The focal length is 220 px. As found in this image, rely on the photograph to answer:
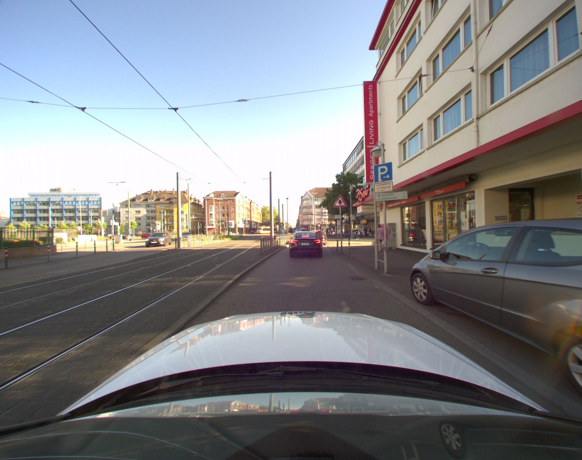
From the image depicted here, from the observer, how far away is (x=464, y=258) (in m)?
3.24

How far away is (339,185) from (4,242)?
3502cm

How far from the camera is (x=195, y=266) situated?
8.99m

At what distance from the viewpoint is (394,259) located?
32.2 feet

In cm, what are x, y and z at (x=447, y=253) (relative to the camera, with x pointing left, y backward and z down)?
(-263, -376, 42)

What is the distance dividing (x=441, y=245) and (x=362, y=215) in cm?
4336

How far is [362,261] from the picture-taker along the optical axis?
970 cm

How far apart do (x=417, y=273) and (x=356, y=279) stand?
2.59 m

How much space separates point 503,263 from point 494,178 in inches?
250

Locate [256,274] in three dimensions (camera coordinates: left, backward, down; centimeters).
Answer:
(137, -764, 157)

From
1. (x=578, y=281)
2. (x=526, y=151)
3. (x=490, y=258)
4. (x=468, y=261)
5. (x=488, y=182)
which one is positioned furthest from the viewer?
(x=488, y=182)

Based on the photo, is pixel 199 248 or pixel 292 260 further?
pixel 199 248

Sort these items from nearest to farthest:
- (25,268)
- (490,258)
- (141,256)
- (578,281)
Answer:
(578,281) → (490,258) → (25,268) → (141,256)

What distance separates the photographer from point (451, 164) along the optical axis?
6.81 meters

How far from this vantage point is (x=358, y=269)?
7988mm

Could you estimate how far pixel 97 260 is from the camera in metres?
12.6

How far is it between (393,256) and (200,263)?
30.7 feet

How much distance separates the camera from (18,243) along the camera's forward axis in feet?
45.4

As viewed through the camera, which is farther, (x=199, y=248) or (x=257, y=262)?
(x=199, y=248)

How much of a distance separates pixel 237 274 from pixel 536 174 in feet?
29.4

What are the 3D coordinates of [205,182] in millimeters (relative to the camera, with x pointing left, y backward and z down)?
(7642, -18624, -3882)

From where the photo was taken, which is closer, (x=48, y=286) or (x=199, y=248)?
(x=48, y=286)

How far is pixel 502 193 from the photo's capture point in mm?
7565
